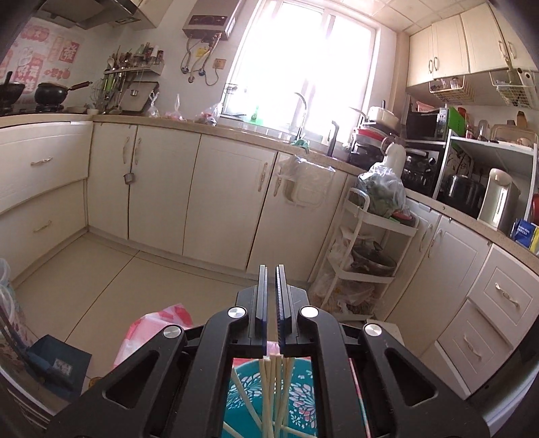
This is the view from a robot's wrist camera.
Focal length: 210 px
From where the picture was taken, the cream kitchen cabinets is about 100.0 cm away.
The span of the cream kitchen cabinets from edge to edge is 37.3 cm.
The camera sees the white storage trolley at a depth of 90.8 cm.
